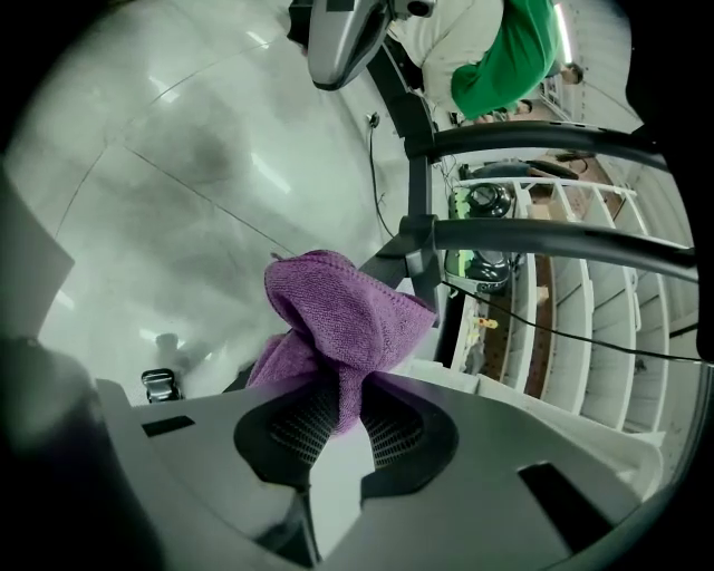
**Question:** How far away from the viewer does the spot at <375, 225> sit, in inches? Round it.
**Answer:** Roughly 14 in.

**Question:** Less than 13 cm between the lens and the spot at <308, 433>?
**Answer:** Yes.

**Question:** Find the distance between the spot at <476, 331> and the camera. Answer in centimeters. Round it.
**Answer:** That's 105 cm.

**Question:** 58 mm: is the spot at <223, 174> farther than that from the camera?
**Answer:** Yes.

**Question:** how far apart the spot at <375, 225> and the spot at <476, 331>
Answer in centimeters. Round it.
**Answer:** I'd say 118 cm.

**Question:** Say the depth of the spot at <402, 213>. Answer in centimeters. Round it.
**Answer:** It's about 45 cm away.

